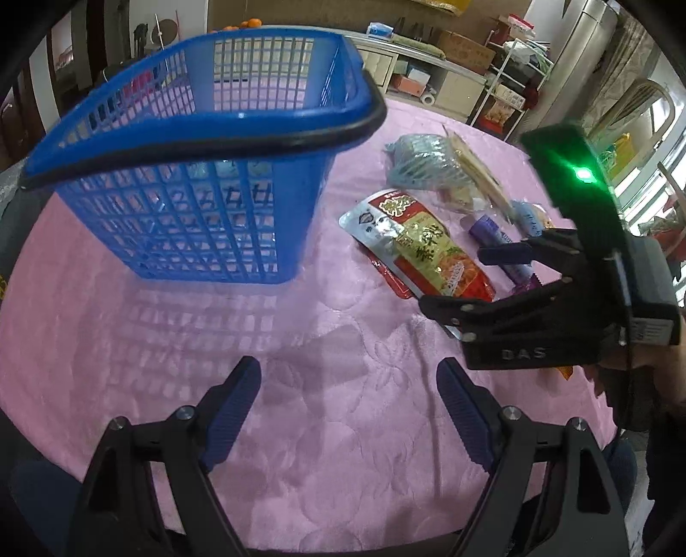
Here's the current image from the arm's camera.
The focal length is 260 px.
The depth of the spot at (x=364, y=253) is nineteen centimetres.
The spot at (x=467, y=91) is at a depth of one hundred twelve centimetres.
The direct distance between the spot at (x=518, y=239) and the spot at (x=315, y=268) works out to twenty-four centimetres.
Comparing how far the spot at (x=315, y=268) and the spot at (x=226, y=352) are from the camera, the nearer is the spot at (x=226, y=352).
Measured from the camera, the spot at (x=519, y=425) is six centimetres away.
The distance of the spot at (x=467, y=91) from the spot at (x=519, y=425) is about one hundred seventy-five centimetres.
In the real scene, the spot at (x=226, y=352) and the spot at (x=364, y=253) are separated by twelve centimetres, point to point.
